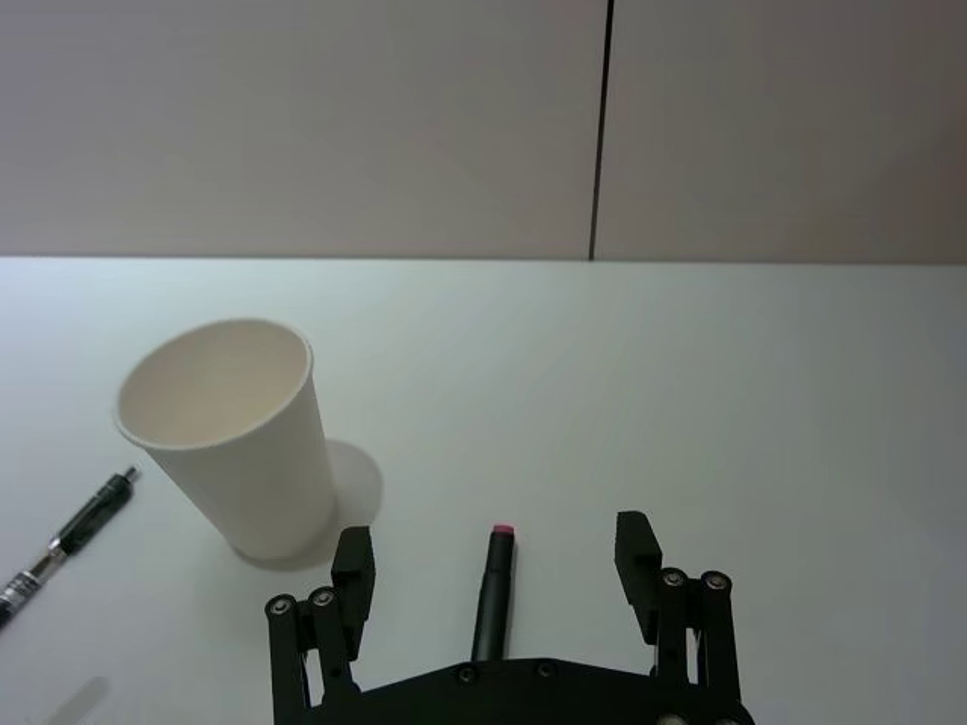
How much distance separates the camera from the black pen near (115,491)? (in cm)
Roughly 36.0 cm.
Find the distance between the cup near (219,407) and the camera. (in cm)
I'd estimate 31.2 cm.
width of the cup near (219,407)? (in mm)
About 83 mm, judging by the image.
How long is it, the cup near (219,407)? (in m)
About 0.125 m, I think.
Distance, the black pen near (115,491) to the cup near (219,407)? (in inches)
roughly 4.5 in
